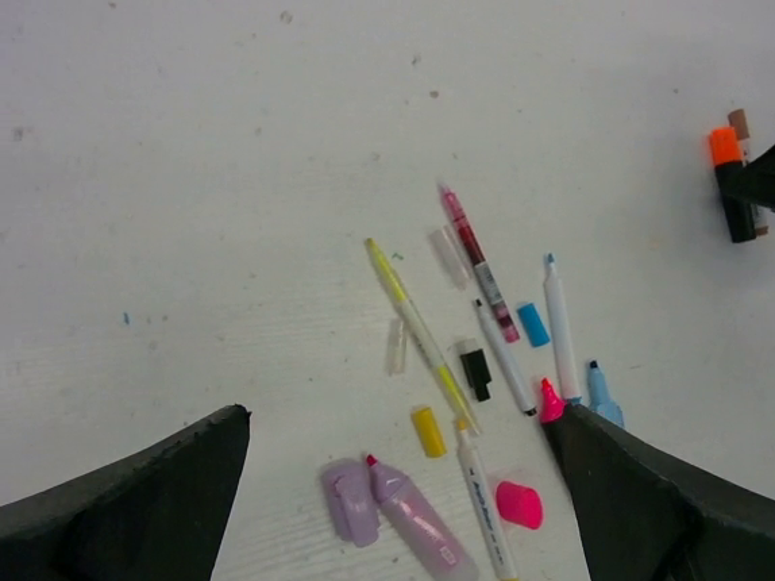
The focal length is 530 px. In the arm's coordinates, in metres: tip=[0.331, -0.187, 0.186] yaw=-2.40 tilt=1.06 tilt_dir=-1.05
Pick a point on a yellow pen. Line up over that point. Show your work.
Yellow pen: pixel (407, 310)
Where the gripper would land: (313, 419)
Offset right in the picture ≈ 0.054 m
Offset up in the picture ≈ 0.069 m
Picture right, in the arm's axes = (cos(yaw), sin(yaw)) = (cos(-2.40), sin(-2.40)) = (-0.737, -0.675)
Picture up, in the arm's axes = (-sin(yaw), cos(yaw)) = (0.675, -0.737)
Move = offset right × picture right + offset up × picture up = 0.054 × (-0.737, -0.675) + 0.069 × (0.675, -0.737) = (0.007, -0.087) m
New position = tip + move = (0.331, -0.187) + (0.007, -0.087) = (0.338, -0.274) m
Length of the move = √(0.007² + (-0.087)²) = 0.087 m
Lined up before moving (within 0.02 m)? 0.087 ≥ 0.02, so no
